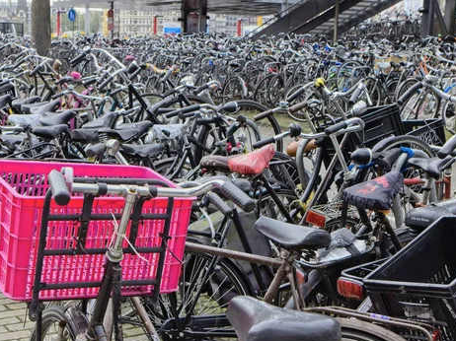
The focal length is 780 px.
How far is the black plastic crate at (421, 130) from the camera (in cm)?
658.0
